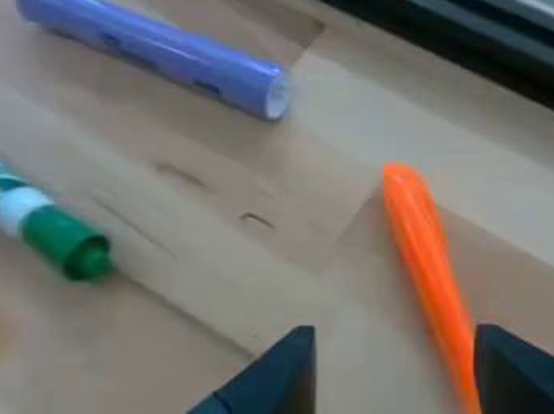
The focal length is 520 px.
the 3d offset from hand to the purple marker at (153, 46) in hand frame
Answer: 8.4 cm to the left, then 6.4 cm up, then 10.6 cm forward
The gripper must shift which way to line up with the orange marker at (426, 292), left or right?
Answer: right
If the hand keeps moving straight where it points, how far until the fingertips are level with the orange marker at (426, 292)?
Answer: 5.4 cm
